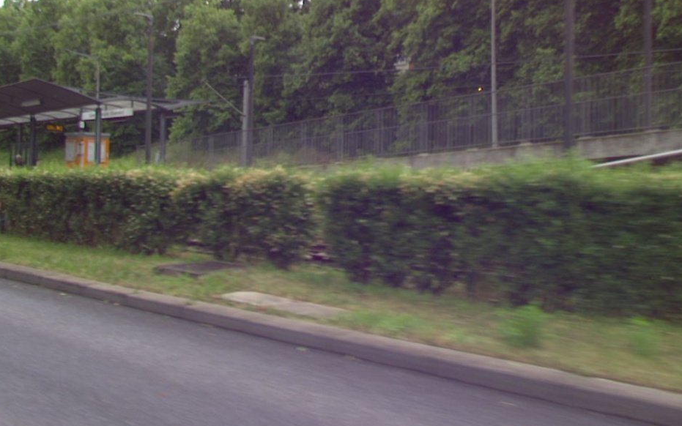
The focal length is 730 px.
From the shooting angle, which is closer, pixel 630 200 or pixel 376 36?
pixel 630 200

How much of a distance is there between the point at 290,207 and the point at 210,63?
4878 cm

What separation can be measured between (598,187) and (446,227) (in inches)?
69.4

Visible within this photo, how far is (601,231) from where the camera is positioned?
6.58 metres

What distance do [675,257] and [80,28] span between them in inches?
2859

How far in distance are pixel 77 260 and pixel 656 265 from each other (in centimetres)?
759

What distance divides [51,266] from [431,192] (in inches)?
213

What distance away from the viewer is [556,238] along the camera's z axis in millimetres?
6723

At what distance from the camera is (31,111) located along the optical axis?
98.4ft

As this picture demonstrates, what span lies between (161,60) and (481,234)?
204 ft

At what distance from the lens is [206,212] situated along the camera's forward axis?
34.4 feet

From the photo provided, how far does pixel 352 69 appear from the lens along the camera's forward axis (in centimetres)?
4555

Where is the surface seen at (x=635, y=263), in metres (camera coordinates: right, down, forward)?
(2.51, 0.41, 6.25)

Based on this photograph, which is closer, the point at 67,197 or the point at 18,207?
the point at 67,197

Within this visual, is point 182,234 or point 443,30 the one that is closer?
point 182,234

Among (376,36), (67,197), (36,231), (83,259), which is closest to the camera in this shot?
(83,259)

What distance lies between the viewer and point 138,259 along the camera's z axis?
34.4 ft

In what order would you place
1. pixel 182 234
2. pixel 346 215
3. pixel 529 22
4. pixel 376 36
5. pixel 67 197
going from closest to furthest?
pixel 346 215
pixel 182 234
pixel 67 197
pixel 529 22
pixel 376 36

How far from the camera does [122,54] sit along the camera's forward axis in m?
63.0

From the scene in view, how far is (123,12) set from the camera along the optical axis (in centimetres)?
6485

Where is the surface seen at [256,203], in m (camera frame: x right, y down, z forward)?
(-1.13, -0.12, 9.84)

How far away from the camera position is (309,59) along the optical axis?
156ft

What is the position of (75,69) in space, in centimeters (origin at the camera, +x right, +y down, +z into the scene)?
(-2477, -1307, 6779)
